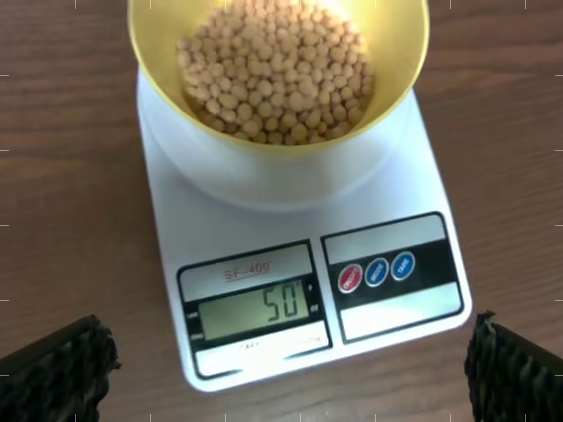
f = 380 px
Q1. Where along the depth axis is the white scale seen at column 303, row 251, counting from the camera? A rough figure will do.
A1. 19 centimetres.

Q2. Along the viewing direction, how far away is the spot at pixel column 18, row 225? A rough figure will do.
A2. 21 centimetres.

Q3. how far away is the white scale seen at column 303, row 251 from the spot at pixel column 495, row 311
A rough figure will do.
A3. 12 centimetres.

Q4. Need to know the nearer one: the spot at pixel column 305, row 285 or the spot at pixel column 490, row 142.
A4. The spot at pixel column 305, row 285.

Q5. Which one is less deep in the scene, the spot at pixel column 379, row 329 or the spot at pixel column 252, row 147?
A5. The spot at pixel column 252, row 147.

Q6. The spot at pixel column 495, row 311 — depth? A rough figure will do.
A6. 21 centimetres.

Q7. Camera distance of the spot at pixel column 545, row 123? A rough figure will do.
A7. 24 centimetres.

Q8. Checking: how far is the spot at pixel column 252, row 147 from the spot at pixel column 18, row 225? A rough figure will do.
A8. 15 centimetres.

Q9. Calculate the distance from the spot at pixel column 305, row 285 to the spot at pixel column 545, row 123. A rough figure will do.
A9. 19 centimetres.

